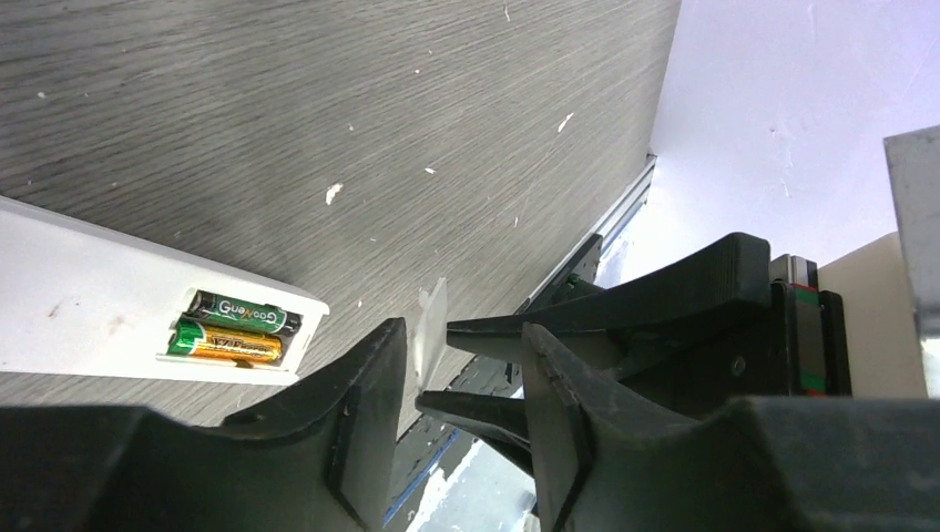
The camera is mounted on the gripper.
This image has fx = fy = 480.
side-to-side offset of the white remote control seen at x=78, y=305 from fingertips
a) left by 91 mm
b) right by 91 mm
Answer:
a) left by 91 mm
